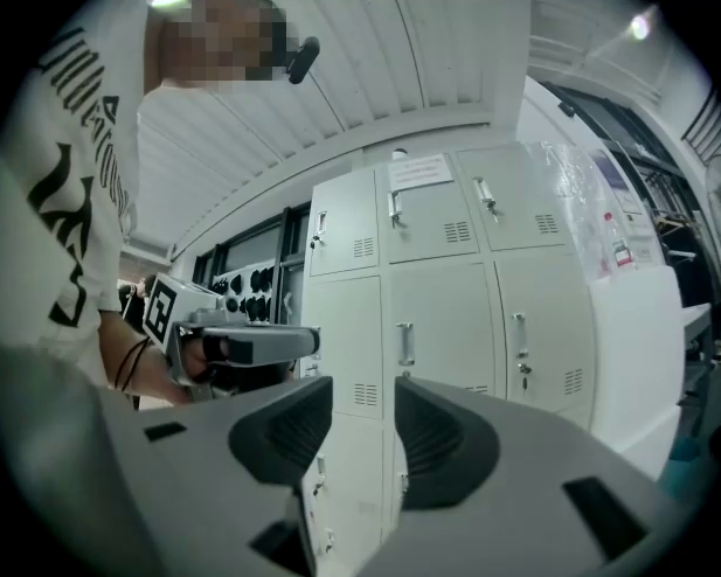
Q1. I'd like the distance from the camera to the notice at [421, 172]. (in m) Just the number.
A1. 0.54

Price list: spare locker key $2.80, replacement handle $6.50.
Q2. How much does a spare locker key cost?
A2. A spare locker key costs $2.80.

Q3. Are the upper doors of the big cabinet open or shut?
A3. The upper doors of the cabinet are shut.

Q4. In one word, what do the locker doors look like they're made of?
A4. Metal

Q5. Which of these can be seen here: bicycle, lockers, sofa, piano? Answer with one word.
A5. Lockers

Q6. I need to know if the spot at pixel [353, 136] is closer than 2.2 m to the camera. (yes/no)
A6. yes

